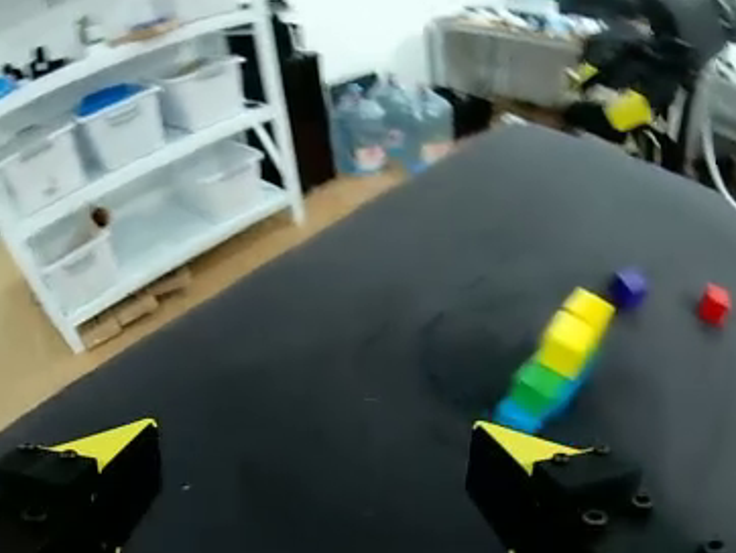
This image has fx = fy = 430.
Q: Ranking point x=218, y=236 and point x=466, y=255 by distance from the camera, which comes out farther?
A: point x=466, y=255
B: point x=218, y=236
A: B
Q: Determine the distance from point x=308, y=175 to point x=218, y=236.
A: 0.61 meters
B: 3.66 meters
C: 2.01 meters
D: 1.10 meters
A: A
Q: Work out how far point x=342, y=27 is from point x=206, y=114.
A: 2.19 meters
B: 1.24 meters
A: B
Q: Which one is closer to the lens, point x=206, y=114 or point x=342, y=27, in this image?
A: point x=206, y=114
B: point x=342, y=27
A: A
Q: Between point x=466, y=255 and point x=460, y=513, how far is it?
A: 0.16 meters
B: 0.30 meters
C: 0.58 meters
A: B
